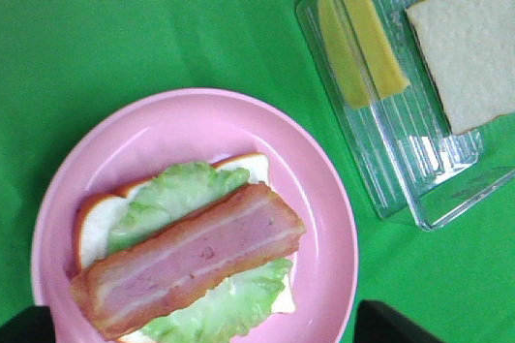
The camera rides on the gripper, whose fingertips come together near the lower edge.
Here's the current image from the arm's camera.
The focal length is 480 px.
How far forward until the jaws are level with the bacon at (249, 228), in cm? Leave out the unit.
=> 17
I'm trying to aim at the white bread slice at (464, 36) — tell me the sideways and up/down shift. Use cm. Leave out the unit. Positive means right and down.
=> (20, -7)
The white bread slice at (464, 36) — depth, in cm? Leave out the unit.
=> 35
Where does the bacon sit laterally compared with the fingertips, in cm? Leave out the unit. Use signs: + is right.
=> 3
